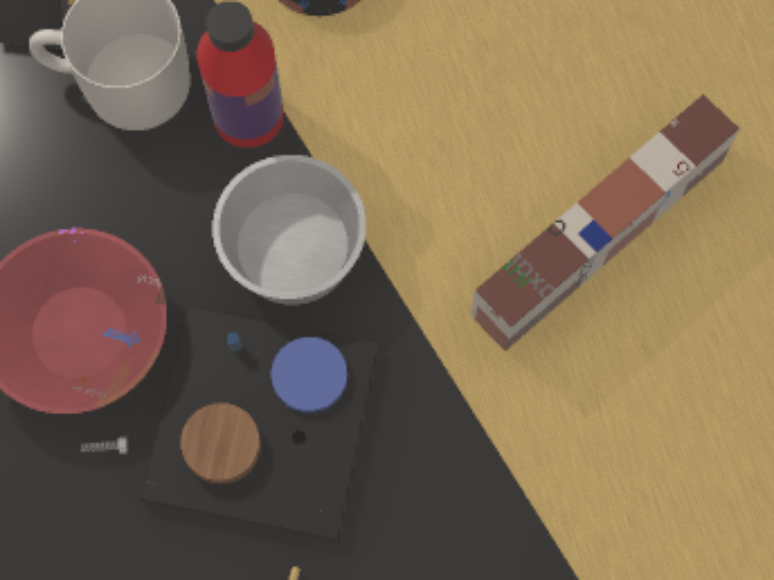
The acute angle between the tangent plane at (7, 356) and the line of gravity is 44 deg.
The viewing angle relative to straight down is 18 deg.
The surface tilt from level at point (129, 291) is 45 deg.
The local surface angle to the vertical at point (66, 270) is 45 deg.
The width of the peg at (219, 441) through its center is 2.0 inches.
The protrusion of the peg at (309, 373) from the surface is 0.3 inches.
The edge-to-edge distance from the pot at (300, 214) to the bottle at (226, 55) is 1.2 inches.
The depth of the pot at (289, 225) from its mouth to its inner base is 1.5 inches.
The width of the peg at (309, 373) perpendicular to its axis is 2.0 inches.
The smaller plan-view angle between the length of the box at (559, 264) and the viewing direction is 49 deg.
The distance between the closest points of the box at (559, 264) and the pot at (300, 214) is 3.2 inches.
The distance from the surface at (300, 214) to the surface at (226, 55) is 5.6 inches.
